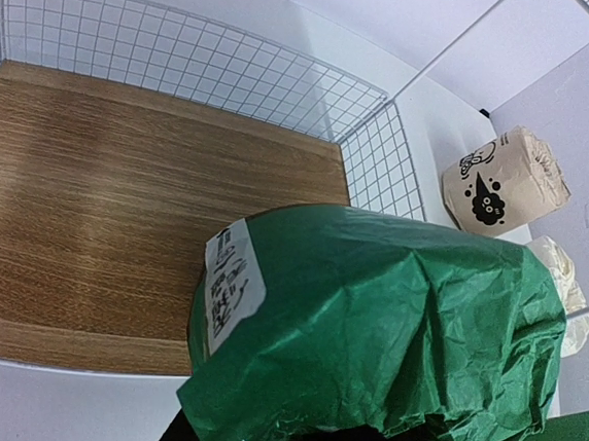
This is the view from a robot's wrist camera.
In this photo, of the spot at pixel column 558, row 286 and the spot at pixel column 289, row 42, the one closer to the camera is the spot at pixel column 558, row 286.
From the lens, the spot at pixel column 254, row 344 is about 6.4 centimeters away.
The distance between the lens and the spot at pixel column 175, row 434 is 6.2 centimeters.
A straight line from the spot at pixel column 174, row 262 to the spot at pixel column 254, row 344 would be 14.3 centimeters long.
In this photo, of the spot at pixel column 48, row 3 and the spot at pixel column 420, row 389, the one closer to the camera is the spot at pixel column 420, row 389.
